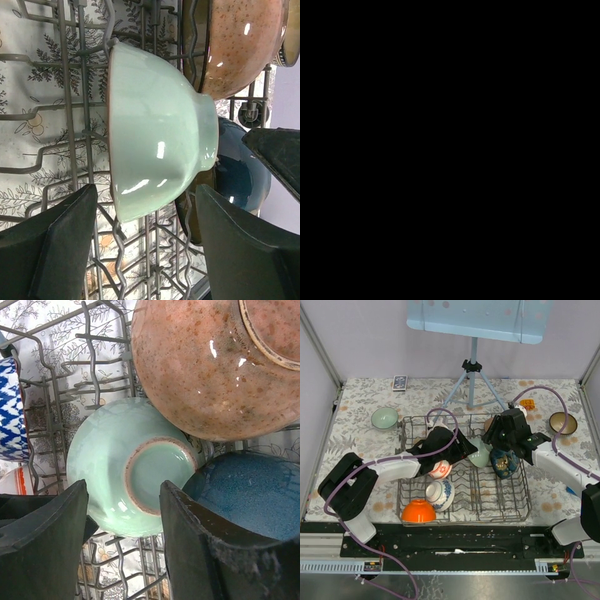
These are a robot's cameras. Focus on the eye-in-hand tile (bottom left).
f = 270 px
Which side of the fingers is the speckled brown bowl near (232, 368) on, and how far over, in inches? 2.0 in right.
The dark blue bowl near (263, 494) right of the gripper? Yes.
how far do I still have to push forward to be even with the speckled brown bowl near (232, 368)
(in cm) 2.9 cm.
